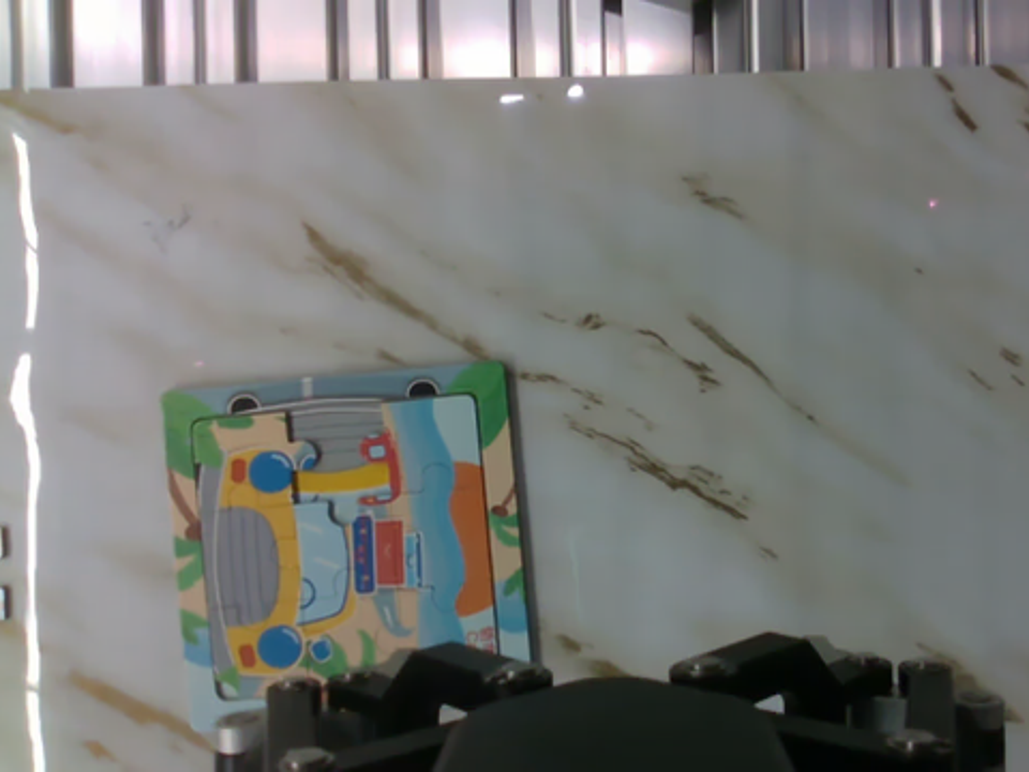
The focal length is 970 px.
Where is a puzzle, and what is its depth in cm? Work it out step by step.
Pixel: (344, 479)
Edge pixels: (179, 561), (519, 529)
Span in pixels = sqrt((519 - 179)^2 + (561 - 529)^2) = 342 px
True span ≈ 14.6 cm
Depth = focal length * true span / span in pixels = 970 * 14.6 / 342 = 41.4 cm
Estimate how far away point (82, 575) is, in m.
0.419
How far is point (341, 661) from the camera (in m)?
0.417
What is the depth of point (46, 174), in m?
0.419
